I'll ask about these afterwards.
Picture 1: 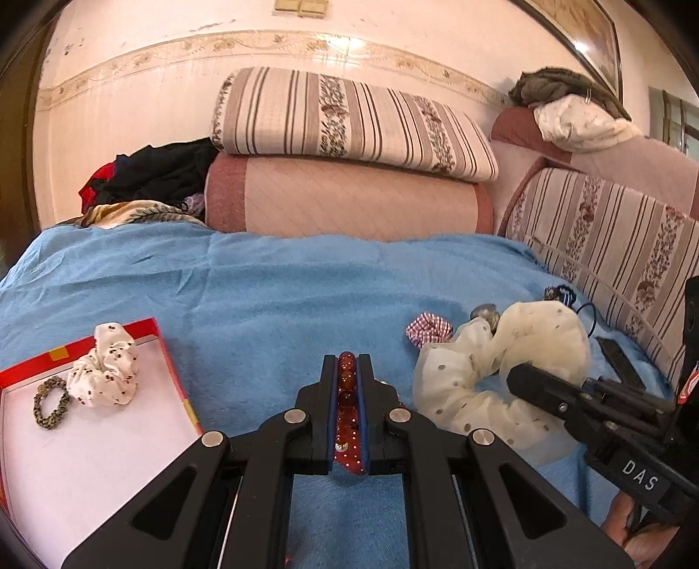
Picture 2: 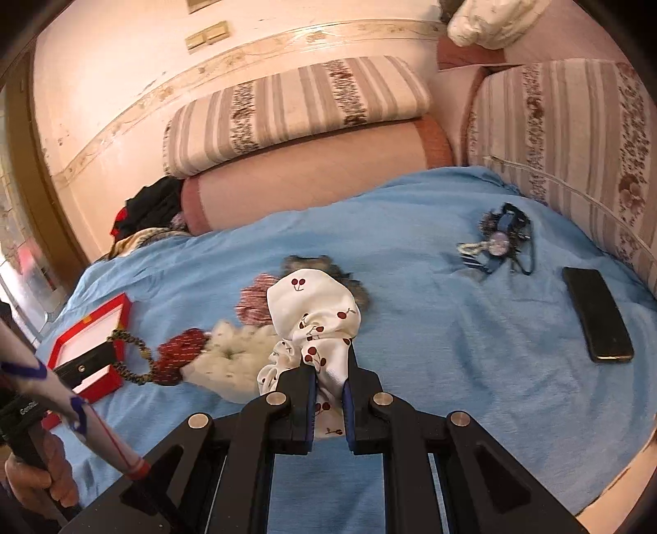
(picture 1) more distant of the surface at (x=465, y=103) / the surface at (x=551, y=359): the surface at (x=465, y=103)
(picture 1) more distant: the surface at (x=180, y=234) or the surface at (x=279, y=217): the surface at (x=279, y=217)
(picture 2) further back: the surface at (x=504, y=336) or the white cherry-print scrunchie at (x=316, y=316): the surface at (x=504, y=336)
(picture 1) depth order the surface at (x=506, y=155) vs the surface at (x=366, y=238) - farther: the surface at (x=506, y=155)
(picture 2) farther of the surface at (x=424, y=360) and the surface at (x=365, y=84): the surface at (x=365, y=84)
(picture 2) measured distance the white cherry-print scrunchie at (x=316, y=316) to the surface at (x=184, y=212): 742 mm
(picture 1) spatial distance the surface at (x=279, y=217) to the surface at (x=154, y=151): 460 mm
